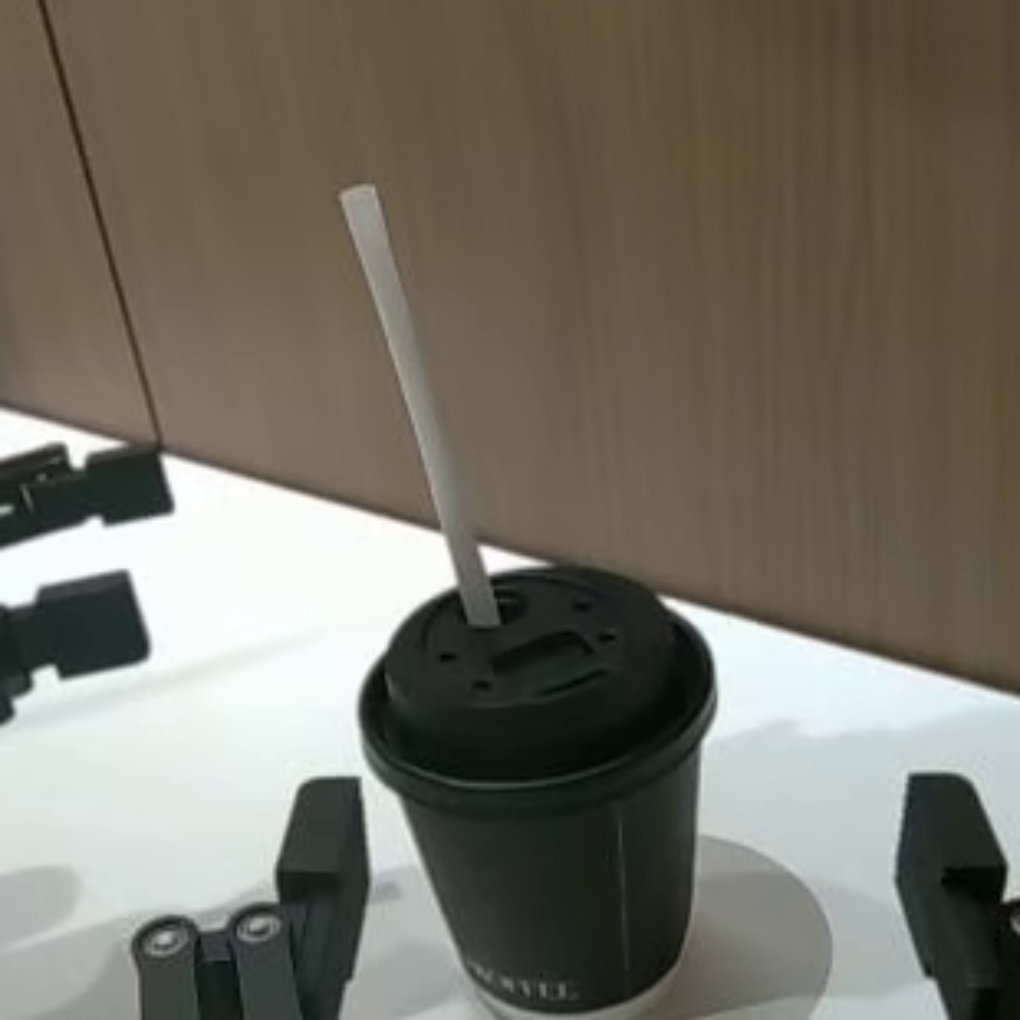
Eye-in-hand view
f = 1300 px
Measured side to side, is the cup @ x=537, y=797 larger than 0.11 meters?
No
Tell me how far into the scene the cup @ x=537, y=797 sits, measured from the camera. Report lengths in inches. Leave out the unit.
11.5
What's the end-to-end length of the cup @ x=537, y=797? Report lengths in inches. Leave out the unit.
4.5
